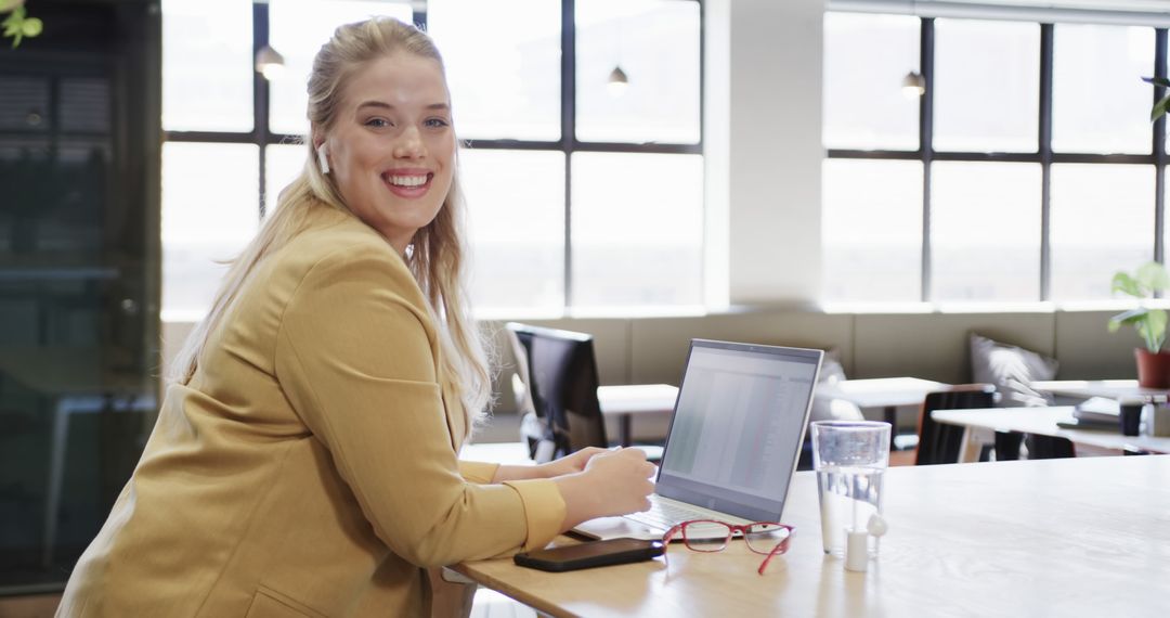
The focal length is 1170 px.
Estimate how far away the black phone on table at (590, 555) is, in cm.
143.2
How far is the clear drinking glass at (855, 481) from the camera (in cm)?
150.5
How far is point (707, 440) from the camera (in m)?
1.685
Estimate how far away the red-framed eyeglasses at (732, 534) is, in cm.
156.2
